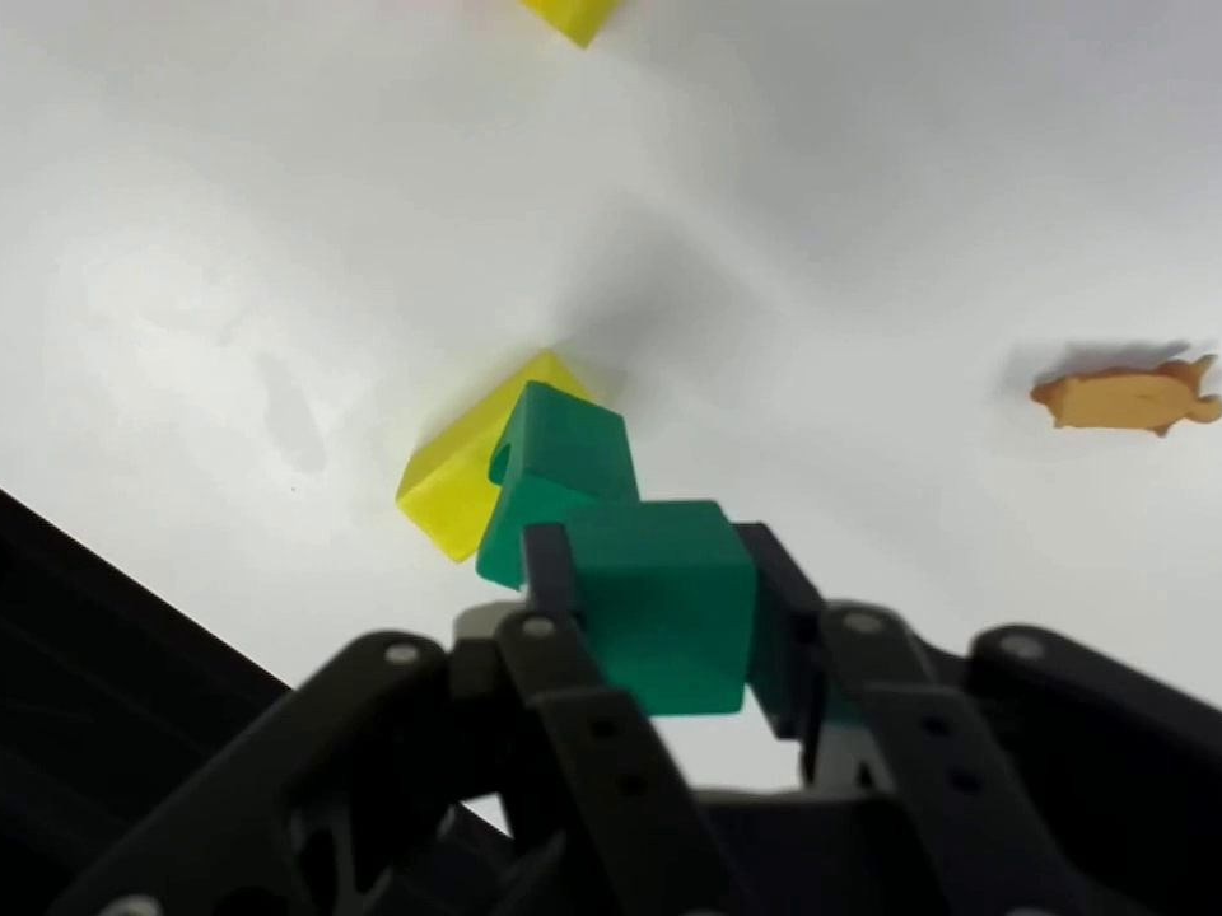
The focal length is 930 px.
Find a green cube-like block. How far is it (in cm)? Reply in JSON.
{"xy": [663, 564], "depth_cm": 15.0}
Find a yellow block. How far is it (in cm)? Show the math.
Pixel: (443, 494)
Edge pixels: (424, 530), (554, 354)
Size in the image = sqrt((554 - 424)**2 + (530 - 354)**2) = 219 px
Physical size ~ 6.5 cm
Depth = focal length * physical size / size in the image = 930 * 6.5 / 219 = 27.6 cm
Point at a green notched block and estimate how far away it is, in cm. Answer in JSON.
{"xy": [561, 459], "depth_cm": 21.5}
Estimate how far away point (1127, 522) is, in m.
0.294
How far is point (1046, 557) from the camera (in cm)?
30.1
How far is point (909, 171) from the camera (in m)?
0.253
